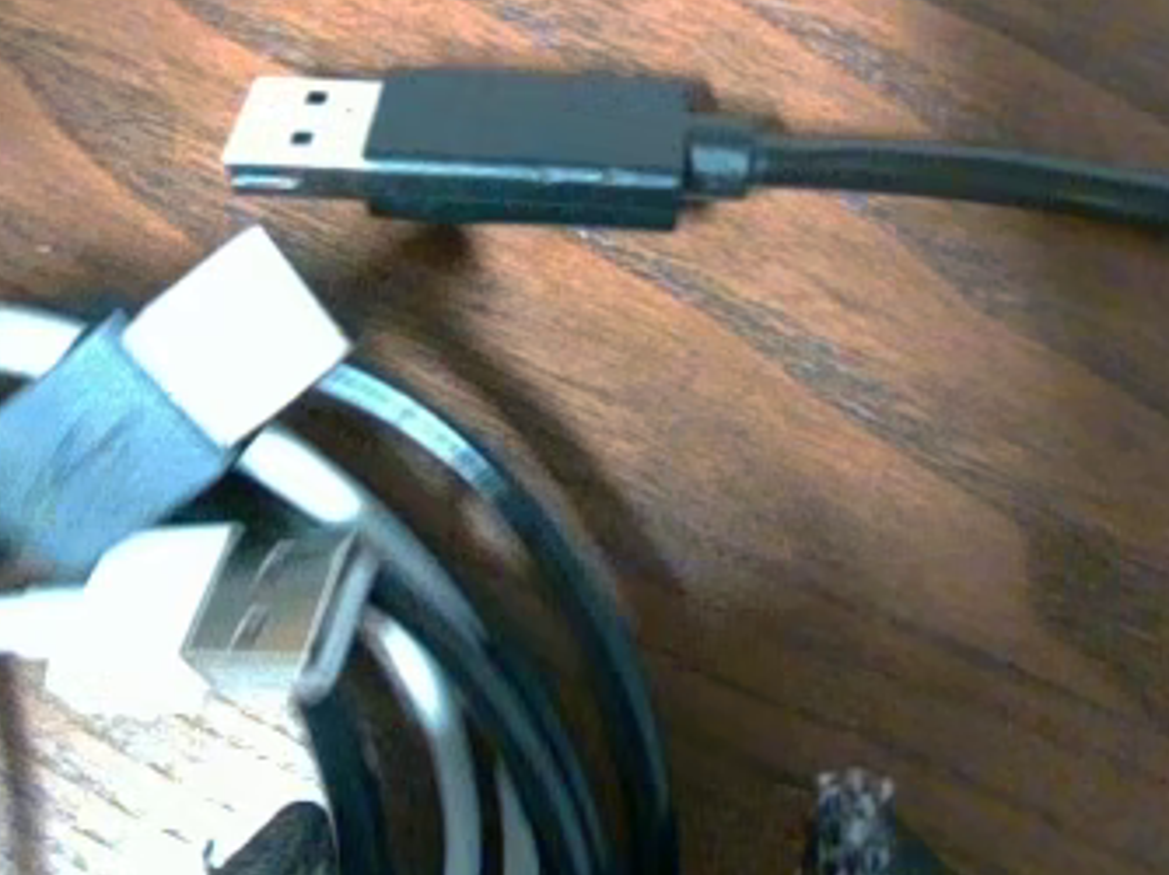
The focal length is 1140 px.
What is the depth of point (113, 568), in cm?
9.2
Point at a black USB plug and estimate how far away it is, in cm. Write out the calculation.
Pixel: (463, 148)
Endpoints: (229, 141), (750, 152)
Apparent size = sqrt((750 - 229)^2 + (152 - 141)^2) = 521 px
Actual size: about 4.5 cm
Depth = focal length * actual size / apparent size = 1140 * 4.5 / 521 = 9.8 cm
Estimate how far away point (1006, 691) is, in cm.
9.7
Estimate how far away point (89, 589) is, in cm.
9.3
